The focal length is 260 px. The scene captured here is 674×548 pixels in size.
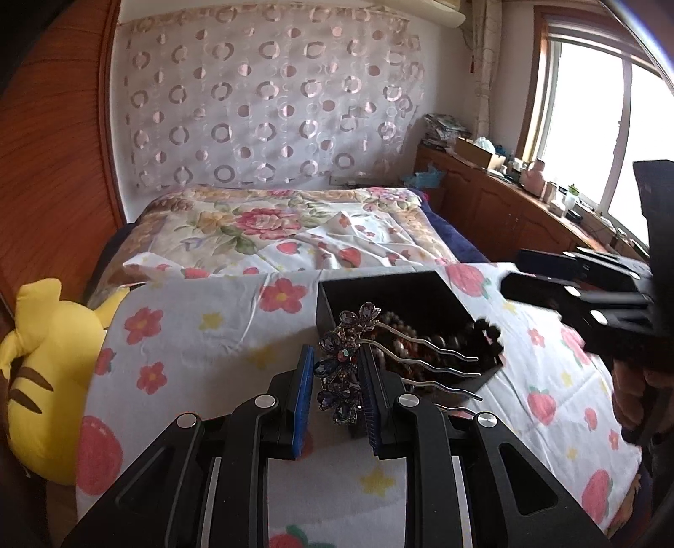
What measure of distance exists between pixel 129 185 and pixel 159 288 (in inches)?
77.86

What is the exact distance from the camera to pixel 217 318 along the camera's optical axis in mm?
257

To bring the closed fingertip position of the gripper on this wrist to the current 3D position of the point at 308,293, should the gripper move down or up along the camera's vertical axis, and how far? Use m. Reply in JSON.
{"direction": "up", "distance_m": 0.027}

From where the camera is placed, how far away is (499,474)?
1.66 inches

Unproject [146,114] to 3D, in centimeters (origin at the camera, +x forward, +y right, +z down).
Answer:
(115.7, -135.6, -123.4)

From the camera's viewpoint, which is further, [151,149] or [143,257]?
[151,149]

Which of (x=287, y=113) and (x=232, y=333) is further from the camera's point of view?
(x=287, y=113)

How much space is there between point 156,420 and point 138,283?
501mm

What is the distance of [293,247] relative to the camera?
33.65 inches

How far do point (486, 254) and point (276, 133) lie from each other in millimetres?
1680

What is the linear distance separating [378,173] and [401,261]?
150.9 cm

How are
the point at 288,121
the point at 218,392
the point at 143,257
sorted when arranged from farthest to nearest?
the point at 288,121
the point at 143,257
the point at 218,392

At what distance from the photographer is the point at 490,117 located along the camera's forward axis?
1.493m

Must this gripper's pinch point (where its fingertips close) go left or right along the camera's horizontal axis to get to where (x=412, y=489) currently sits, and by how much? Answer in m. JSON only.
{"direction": "right", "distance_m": 0.019}

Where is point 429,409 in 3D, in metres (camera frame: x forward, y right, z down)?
(0.073, 0.030, 0.039)

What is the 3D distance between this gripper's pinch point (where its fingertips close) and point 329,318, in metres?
0.073

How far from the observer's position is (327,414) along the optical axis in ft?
0.635

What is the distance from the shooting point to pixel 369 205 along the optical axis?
47.74 inches

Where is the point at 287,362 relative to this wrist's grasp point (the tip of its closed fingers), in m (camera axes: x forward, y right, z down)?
(0.098, -0.045, 0.035)

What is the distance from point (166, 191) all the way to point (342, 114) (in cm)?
147.0

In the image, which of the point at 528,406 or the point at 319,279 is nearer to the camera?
the point at 528,406

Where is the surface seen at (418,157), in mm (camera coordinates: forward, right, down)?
(1968, 706, -1122)

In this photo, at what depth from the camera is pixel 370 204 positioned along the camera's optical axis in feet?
4.007

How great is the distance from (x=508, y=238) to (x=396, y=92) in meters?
1.379

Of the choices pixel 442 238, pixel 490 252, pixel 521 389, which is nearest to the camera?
pixel 521 389

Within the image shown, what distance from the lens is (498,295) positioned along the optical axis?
34.1 centimetres

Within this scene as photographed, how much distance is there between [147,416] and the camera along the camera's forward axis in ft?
0.521
